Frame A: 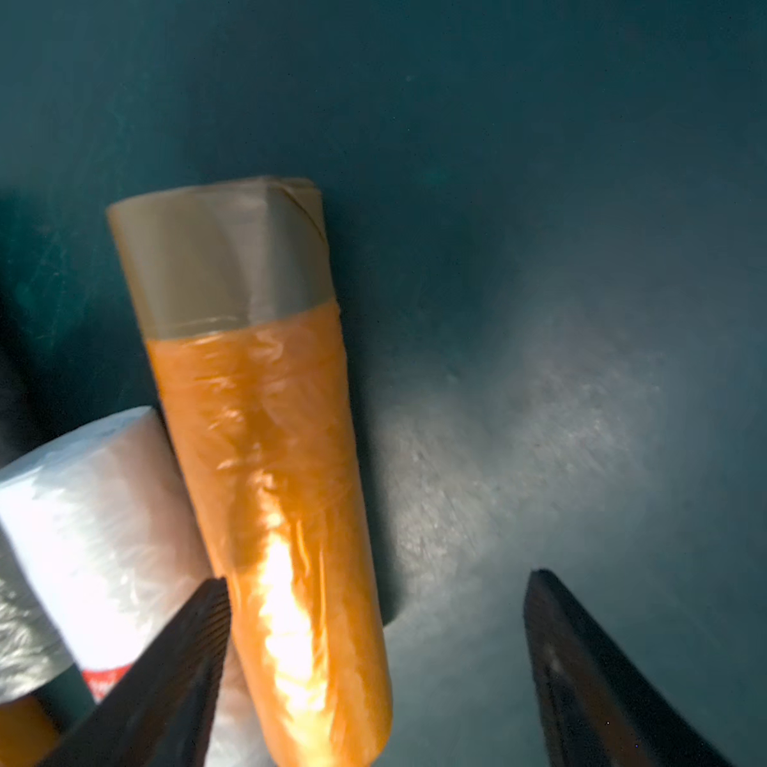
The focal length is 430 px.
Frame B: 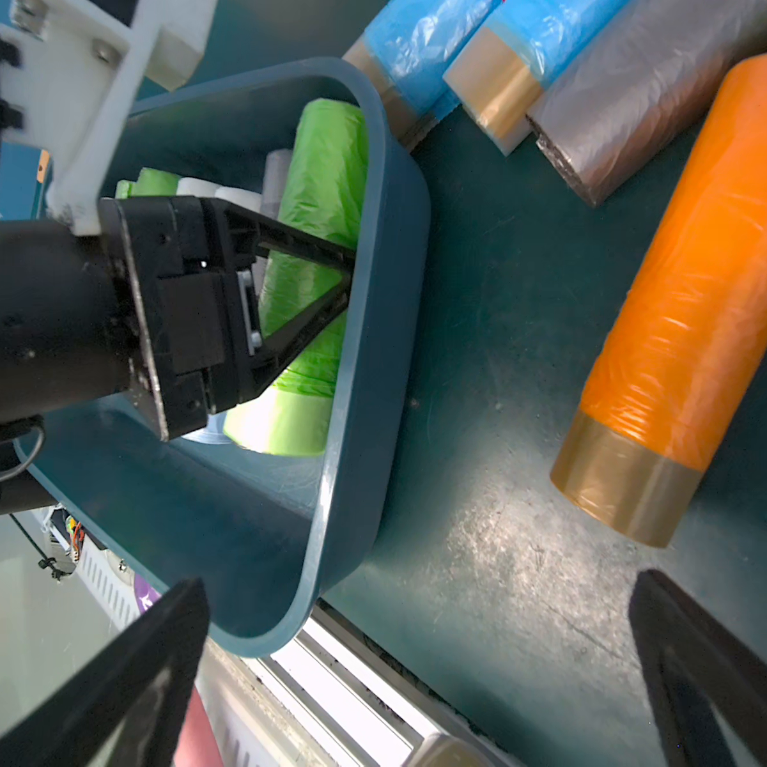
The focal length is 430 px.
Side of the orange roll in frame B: right.
